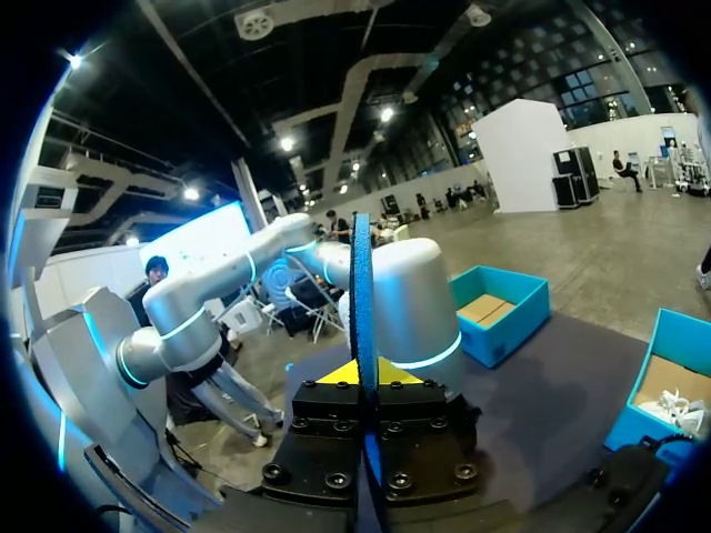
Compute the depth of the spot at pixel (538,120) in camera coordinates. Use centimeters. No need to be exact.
346 cm
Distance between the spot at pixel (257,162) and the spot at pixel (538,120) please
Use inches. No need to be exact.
291 in
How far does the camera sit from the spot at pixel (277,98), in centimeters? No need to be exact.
388 cm
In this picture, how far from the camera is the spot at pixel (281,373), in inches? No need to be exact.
97 in
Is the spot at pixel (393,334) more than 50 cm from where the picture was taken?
nope
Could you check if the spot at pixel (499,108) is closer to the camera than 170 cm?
nope
